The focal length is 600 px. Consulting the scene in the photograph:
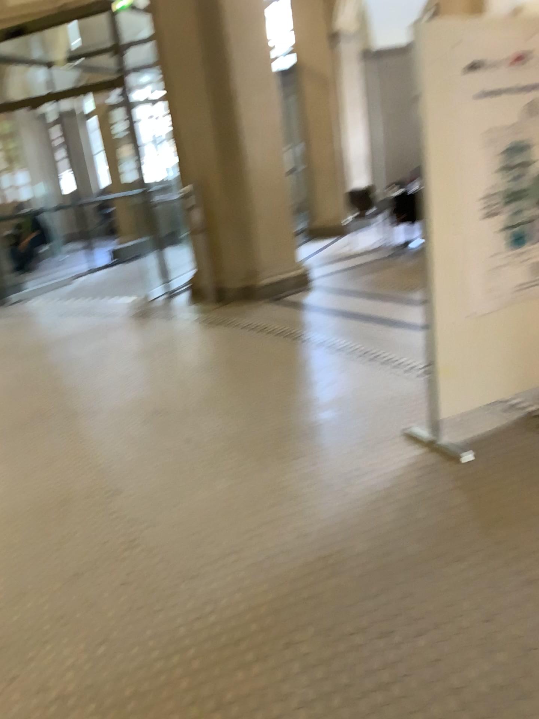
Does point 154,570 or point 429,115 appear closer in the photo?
point 154,570

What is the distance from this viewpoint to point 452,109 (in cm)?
260

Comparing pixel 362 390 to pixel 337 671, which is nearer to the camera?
pixel 337 671

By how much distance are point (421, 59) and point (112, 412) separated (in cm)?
283

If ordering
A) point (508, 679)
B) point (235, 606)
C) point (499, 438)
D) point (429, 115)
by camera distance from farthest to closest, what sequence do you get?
point (499, 438)
point (429, 115)
point (235, 606)
point (508, 679)

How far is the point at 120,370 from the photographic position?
193 inches

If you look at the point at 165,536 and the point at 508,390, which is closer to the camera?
the point at 165,536

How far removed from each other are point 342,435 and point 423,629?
1.44 metres

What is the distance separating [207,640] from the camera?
2006 mm

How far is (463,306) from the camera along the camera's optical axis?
9.47ft

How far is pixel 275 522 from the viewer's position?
2.58m

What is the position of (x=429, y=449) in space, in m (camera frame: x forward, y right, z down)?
(3.01, 0.80, 0.46)

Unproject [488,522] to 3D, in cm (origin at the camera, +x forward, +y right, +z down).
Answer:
(238, 87, 66)

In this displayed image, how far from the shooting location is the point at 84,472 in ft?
10.8

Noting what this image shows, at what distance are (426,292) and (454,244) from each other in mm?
252

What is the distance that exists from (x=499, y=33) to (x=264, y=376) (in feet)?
8.39

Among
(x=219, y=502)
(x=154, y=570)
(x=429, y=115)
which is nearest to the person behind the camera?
(x=154, y=570)

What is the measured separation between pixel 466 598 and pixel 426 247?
4.95ft

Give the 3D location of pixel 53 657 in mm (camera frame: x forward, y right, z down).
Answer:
(2029, -739, 1020)

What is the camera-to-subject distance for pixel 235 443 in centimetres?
337

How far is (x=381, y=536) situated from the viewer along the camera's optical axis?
2395 millimetres

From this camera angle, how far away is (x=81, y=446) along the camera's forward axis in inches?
142

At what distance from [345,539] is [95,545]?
109cm
